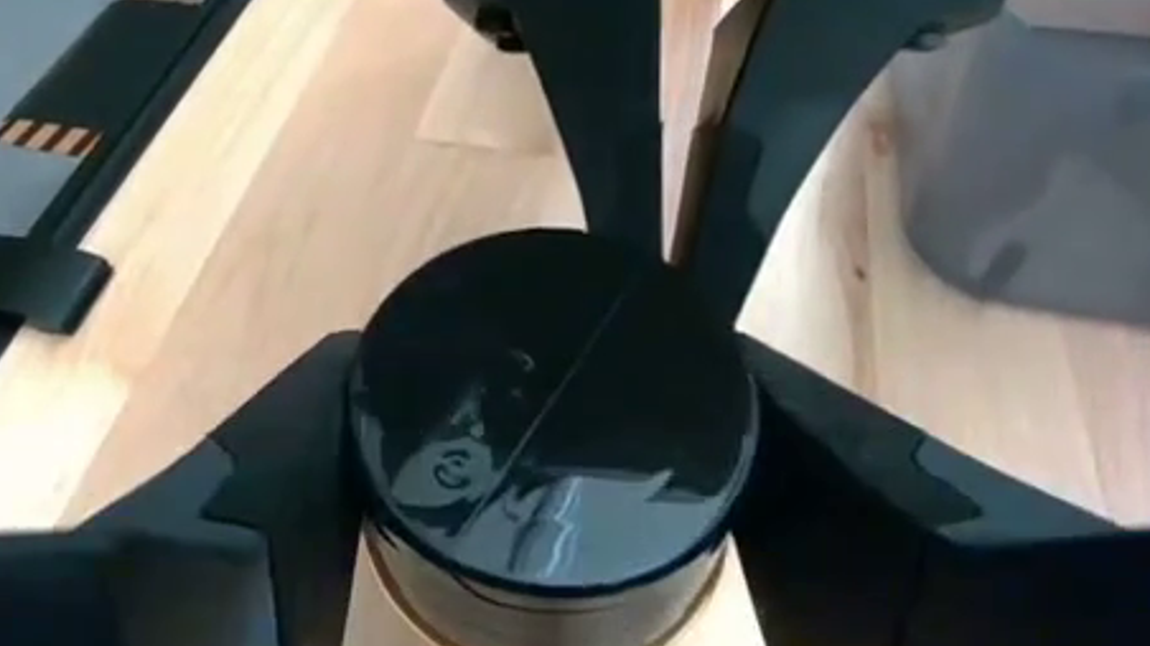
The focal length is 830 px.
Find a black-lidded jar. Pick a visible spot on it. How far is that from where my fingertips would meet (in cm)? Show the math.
Where the fingertips would meet: pixel (543, 366), depth: about 10.9 cm
Black-lidded jar: pixel (553, 398), depth: about 8.5 cm
Ahead = object depth - fingertip depth = 8.5 - 10.9 = -2.4 cm
Right of the fingertips: about -0.1 cm
Down from the fingertips: about -0.1 cm
Total distance = sqrt(ahead^2 + right^2 + down^2) = sqrt((-2.4)^2 + (-0.1)^2 + (-0.1)^2) = 2.4 cm
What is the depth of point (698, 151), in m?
0.13
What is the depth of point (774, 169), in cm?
11.7
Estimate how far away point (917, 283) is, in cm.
22.1
